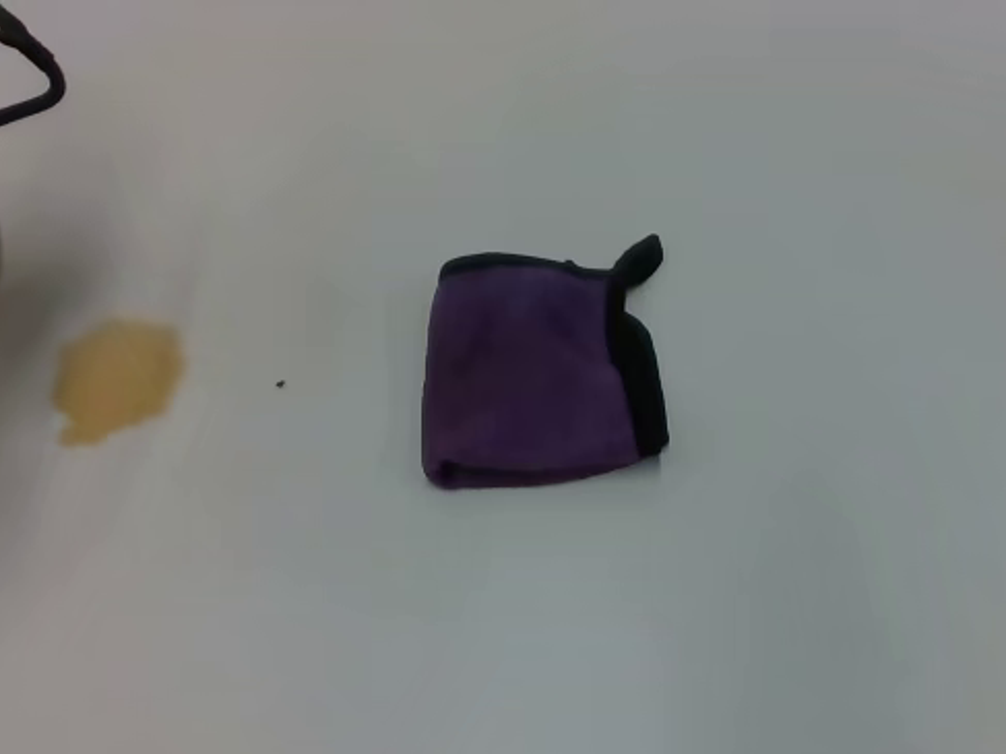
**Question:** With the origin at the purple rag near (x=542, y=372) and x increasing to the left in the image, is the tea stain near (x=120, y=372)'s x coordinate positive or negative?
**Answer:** Positive

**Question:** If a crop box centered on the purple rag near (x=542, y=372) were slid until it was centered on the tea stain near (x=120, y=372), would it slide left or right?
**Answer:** Left

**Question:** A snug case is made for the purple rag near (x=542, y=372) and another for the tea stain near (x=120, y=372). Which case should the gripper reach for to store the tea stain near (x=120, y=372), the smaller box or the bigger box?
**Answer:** The smaller box

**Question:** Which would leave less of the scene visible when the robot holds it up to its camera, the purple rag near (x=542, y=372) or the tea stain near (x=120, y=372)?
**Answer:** The purple rag

